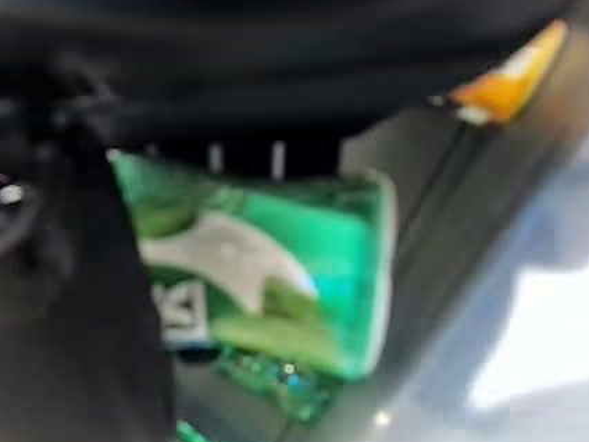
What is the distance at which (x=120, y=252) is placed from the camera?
6.1cm

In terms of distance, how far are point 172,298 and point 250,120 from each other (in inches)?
1.51

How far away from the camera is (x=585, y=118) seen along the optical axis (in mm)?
93

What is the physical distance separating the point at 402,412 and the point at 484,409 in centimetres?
2.0

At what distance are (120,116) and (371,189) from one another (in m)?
0.046

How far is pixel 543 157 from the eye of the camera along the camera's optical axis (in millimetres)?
105

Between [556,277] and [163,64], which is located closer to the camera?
[163,64]

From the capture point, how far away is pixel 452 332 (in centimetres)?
9.8

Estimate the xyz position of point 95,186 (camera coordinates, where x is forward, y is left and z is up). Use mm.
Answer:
(55, 28, 5)

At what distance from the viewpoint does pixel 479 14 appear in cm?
5.3

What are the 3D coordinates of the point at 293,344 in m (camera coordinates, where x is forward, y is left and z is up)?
(0.080, 0.000, -0.023)

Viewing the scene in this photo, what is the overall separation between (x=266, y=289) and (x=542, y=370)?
0.053 metres

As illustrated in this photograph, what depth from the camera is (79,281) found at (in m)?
0.055

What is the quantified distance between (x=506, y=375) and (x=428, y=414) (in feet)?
0.070

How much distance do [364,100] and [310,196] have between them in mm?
21

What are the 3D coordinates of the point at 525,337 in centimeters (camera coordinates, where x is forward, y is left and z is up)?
(8.7, -4.4, -2.2)

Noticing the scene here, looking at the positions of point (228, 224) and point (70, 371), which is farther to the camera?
point (228, 224)

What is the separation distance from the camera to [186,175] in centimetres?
8.0

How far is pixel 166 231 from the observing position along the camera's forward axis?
0.078 metres

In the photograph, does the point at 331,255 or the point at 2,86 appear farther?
the point at 331,255

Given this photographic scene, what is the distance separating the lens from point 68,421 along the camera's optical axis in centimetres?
6.1
